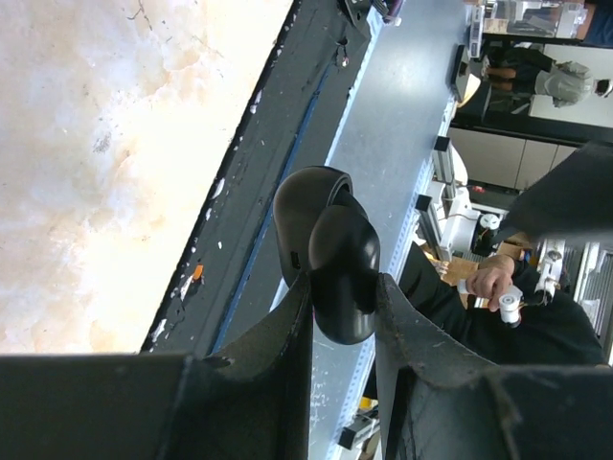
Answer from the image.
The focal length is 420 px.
Depth estimate for the spot at pixel (508, 181), please. (in cm)
459.0 cm

Judge whether the spot at pixel (33, 352) lies more than 10 cm away from the camera. Answer yes or no.
yes

Please estimate how far the spot at pixel (197, 250) lies from the spot at pixel (98, 154). (in cm)
9.0 cm

